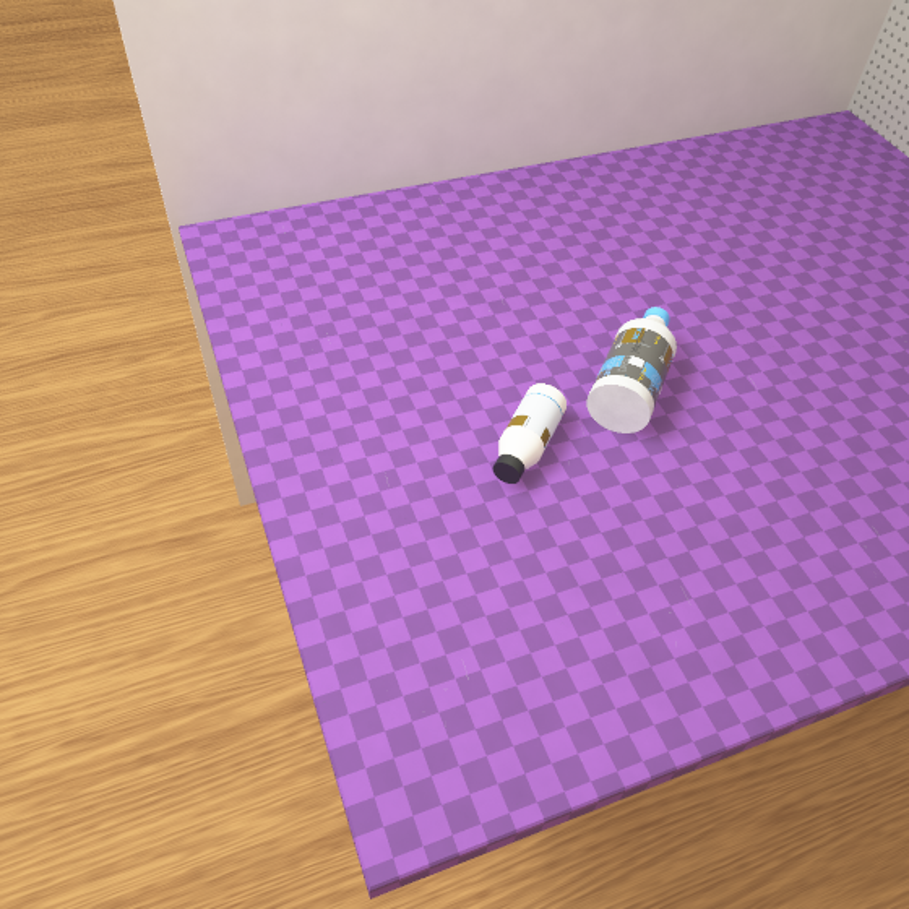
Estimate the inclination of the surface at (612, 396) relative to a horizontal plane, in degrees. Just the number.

90

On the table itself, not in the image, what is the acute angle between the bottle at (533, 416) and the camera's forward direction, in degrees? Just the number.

22

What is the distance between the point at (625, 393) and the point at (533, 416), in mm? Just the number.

100

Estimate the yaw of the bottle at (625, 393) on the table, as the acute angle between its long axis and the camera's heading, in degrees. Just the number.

20

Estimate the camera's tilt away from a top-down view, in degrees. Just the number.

40

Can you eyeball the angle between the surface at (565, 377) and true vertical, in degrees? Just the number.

90

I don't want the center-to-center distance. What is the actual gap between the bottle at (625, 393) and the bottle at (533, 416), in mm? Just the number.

22

